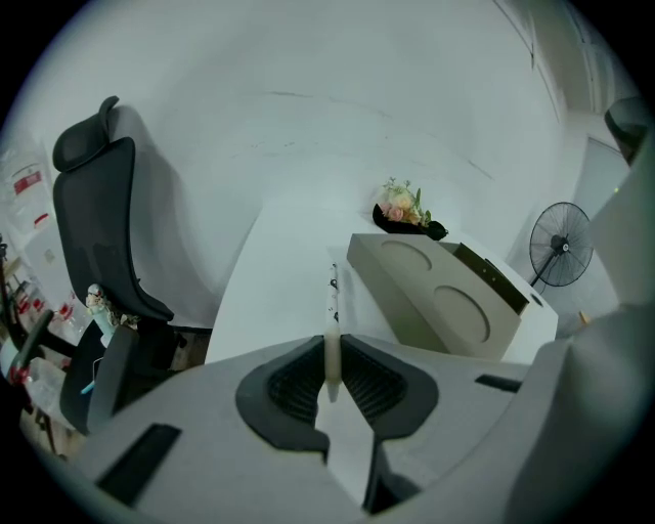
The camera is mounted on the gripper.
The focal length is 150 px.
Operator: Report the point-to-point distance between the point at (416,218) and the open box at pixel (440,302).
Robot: 344mm
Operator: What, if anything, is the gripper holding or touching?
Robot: It is holding a thin, white, pen-like object between its fingers.
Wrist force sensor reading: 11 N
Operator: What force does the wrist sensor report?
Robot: 11 N
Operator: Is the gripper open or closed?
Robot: Closed on an object
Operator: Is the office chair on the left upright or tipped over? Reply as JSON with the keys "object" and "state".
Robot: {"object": "office chair", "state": "upright"}
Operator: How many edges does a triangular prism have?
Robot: Nine edges
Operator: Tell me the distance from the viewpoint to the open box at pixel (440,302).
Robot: 148mm
